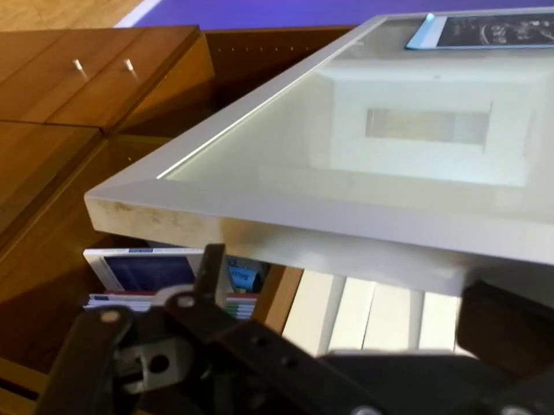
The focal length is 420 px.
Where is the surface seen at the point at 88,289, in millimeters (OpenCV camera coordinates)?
(-292, 126, 642)

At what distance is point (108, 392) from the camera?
3.32 inches

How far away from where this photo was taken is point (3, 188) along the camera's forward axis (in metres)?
0.571

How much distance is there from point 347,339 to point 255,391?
348mm

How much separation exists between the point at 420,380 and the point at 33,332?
1.982ft

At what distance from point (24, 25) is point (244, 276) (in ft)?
4.682

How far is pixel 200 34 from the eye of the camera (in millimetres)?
820

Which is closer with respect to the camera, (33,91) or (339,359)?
(339,359)

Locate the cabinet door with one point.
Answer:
(265,155)

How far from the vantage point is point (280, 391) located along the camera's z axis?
77 millimetres

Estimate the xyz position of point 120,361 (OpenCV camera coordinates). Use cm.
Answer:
(-3.7, 3.6, 9.8)

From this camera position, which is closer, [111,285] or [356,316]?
[356,316]

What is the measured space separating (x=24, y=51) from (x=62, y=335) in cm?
63.5

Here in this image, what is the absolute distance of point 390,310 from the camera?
43.2cm

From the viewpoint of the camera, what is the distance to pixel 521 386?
0.078m

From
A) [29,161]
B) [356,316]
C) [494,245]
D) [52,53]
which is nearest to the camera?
[494,245]

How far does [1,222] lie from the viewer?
0.526m

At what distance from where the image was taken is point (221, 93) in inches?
35.39
